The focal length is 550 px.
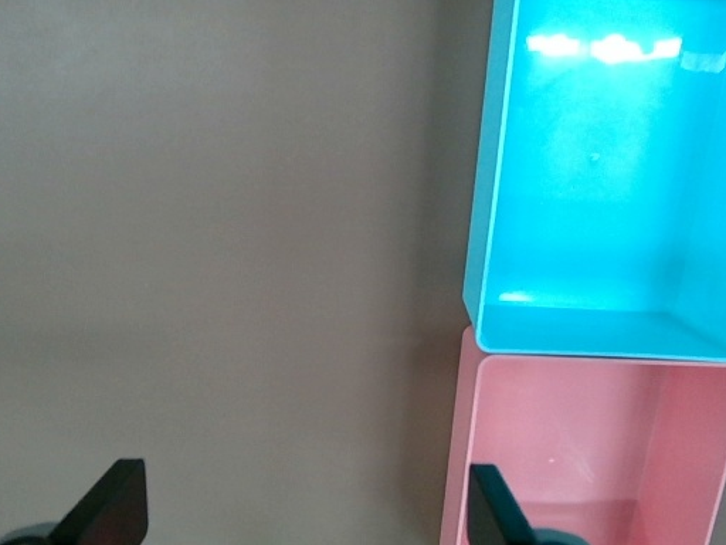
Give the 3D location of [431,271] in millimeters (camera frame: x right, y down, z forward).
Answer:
(68, -1, 548)

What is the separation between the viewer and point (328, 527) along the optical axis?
0.620m

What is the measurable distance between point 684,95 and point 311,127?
1.142 feet

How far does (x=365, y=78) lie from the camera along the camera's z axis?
499 mm

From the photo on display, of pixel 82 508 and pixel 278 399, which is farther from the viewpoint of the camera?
pixel 278 399

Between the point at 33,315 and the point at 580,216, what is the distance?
1.825 ft

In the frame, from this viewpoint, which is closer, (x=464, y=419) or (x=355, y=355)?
(x=464, y=419)

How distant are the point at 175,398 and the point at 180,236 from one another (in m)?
0.175

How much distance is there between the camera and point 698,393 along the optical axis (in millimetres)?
543

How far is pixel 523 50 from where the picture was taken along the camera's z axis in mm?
500

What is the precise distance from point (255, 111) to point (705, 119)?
421mm

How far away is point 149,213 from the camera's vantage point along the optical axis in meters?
0.522

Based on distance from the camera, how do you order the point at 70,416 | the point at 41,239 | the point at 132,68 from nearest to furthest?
1. the point at 132,68
2. the point at 41,239
3. the point at 70,416

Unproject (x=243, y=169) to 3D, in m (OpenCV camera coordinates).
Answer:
(-0.113, -0.097, 0.516)

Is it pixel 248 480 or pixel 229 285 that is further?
pixel 248 480

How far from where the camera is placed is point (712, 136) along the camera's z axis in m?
0.522

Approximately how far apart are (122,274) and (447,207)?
1.069 ft

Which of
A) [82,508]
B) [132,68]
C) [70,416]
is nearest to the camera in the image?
[82,508]

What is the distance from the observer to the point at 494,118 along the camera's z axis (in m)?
0.450

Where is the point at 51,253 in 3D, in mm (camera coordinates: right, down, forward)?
(-306, -19, 529)

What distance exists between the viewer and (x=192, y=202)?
521mm

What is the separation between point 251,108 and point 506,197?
256 millimetres

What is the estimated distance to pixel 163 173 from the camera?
514 millimetres
